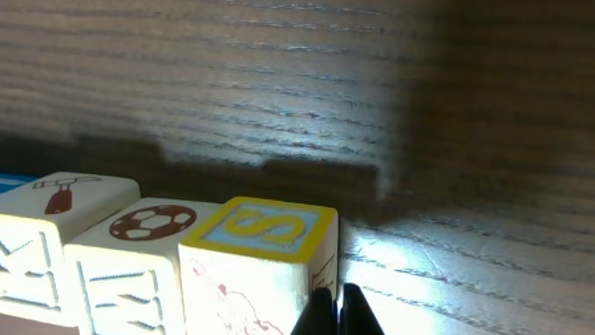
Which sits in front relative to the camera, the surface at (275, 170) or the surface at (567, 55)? the surface at (567, 55)
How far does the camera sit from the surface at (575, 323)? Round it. 10 cm
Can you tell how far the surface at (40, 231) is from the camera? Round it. 11 cm
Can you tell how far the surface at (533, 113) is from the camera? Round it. 9 cm
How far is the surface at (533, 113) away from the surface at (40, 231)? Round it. 12 cm
